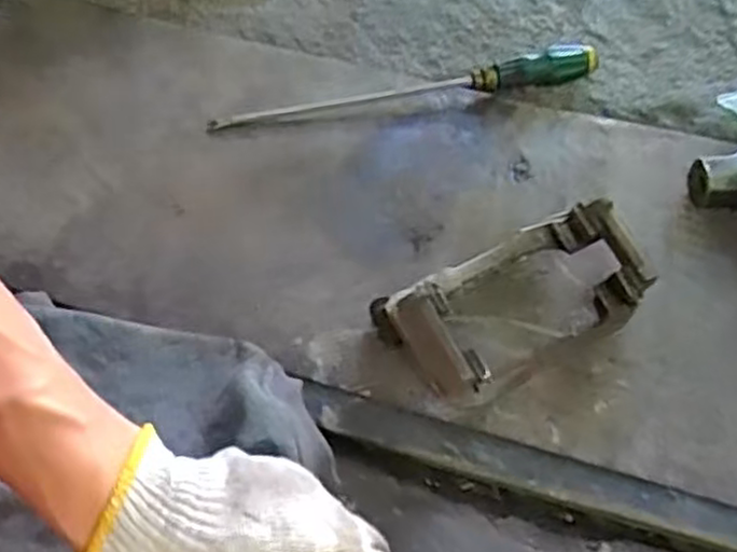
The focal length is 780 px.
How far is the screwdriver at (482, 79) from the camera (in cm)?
75.7
